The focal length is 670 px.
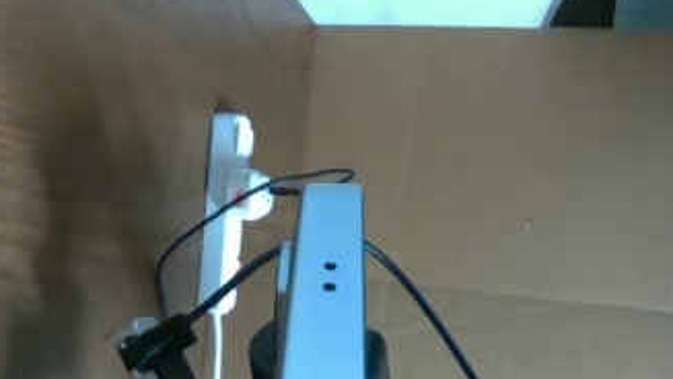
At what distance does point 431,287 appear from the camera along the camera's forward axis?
1.06 m

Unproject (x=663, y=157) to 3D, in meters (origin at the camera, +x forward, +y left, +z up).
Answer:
(1.006, -0.482, 0.047)

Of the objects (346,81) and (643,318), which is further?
(346,81)

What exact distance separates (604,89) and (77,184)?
2.749ft

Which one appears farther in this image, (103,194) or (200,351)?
(200,351)

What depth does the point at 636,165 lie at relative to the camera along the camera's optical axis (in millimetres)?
1013

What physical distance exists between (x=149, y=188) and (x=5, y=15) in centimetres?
21.9

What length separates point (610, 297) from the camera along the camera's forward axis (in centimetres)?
100.8

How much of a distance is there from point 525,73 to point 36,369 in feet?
2.82

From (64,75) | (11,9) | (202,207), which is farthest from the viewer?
(202,207)

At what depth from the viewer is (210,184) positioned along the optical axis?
679 mm

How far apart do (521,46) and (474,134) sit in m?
0.16

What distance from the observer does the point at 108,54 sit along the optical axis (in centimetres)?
47.0

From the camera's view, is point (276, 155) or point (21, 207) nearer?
point (21, 207)

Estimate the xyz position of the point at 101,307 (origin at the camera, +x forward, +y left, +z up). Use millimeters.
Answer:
(489, 175, -88)

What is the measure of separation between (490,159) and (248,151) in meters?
0.49

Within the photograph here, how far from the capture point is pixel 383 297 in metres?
1.07

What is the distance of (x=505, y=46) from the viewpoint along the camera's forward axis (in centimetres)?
106.8

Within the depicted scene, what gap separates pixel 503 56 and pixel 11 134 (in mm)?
846

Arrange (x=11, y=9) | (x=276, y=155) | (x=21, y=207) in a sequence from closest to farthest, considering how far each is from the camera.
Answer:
(x=11, y=9) → (x=21, y=207) → (x=276, y=155)

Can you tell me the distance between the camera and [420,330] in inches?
41.68

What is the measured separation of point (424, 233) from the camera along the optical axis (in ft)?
3.52

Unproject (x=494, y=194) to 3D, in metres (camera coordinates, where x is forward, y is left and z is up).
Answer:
(1.054, -0.245, -0.008)
